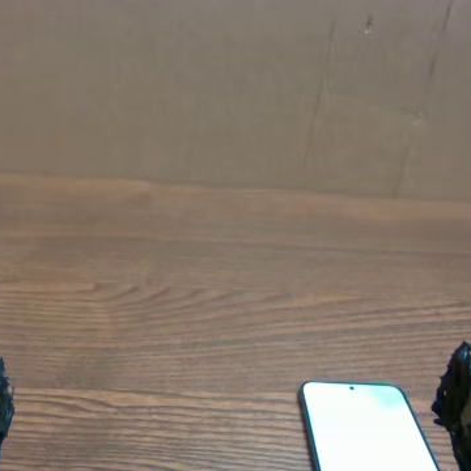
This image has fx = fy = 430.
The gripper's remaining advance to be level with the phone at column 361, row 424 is 12.7 cm.
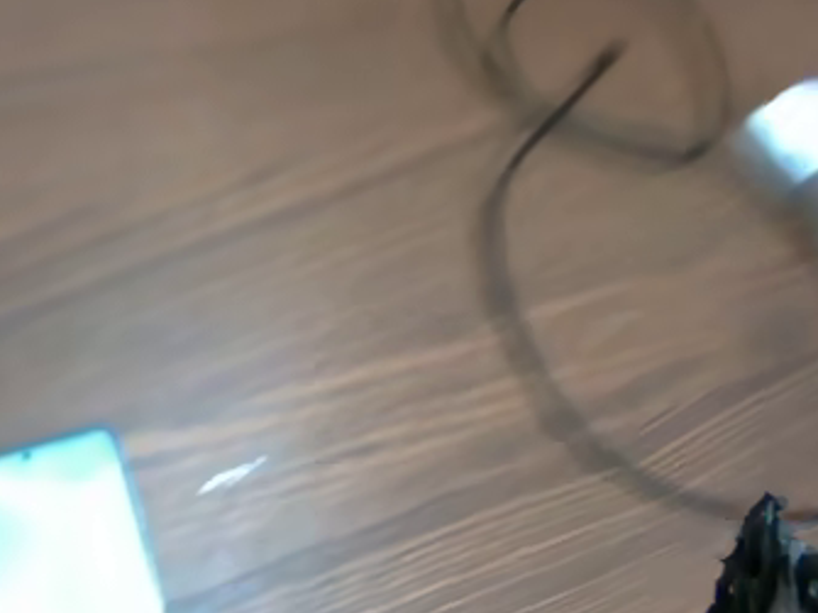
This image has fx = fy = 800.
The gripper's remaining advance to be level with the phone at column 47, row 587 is 15.9 cm.
